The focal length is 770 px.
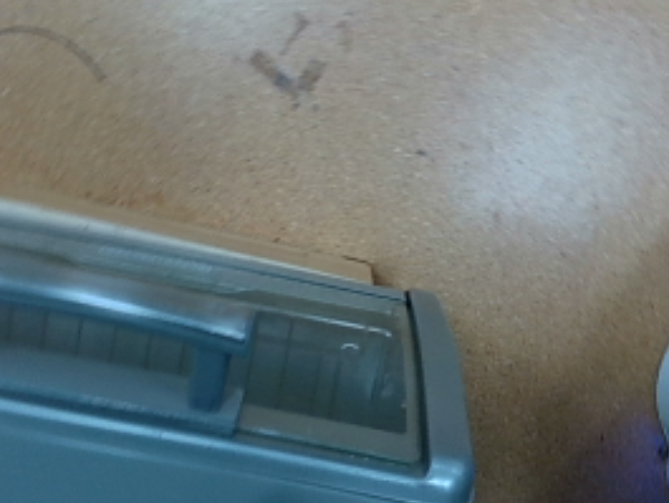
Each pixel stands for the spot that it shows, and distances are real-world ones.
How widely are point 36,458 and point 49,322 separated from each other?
4.93 inches

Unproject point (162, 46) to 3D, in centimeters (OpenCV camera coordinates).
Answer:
(-11.3, -13.5, 51.2)

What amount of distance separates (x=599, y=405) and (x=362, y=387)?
22.1 cm

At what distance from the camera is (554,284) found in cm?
53.4

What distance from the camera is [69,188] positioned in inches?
20.81

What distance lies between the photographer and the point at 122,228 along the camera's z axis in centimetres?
46.6

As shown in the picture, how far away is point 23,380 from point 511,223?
13.31 inches

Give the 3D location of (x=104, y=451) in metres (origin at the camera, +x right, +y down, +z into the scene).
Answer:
(-0.088, 0.077, 0.299)

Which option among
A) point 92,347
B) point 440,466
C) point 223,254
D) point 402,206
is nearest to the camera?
point 440,466

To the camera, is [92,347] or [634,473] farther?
[634,473]

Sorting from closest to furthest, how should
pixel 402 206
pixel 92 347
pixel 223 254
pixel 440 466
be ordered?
pixel 440 466 < pixel 92 347 < pixel 223 254 < pixel 402 206

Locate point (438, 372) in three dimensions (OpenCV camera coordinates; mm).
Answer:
(48, 57, 360)

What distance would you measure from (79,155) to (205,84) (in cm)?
9.8

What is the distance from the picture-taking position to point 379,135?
51.9 cm

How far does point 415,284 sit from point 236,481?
0.863 ft

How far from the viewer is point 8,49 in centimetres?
51.4

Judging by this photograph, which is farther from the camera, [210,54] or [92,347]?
[210,54]

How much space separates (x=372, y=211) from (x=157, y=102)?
161mm

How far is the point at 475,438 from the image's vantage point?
21.89 inches

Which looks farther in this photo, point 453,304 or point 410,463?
point 453,304

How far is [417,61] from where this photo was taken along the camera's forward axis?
511mm

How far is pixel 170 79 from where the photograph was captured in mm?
515

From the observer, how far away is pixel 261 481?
0.300 m
